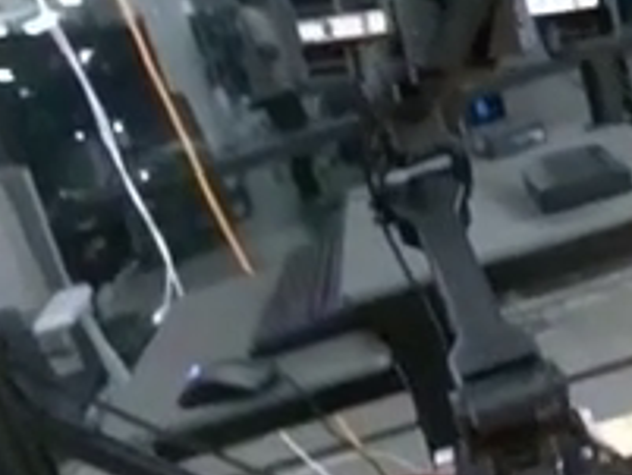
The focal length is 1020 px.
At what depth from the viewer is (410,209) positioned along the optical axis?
0.909m

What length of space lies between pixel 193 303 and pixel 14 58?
2485mm

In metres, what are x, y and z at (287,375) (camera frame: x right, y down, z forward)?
(-0.029, 0.162, 1.201)

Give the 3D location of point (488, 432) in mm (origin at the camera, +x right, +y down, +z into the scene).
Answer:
(132, 147, 756)

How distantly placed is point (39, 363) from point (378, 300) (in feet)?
6.568

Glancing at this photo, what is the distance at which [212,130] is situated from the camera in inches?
154.66

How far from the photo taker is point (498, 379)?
0.756 meters

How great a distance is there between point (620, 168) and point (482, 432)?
0.550 meters

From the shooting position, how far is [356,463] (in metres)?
1.172

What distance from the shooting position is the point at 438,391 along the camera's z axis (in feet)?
3.798

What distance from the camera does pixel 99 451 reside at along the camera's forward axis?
2.566 ft

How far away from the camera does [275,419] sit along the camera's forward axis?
115.5cm

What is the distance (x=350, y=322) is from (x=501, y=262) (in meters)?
0.227

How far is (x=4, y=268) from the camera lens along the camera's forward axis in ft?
9.901

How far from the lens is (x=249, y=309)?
1503mm

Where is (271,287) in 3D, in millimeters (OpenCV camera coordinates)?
(-58, 77, 1542)
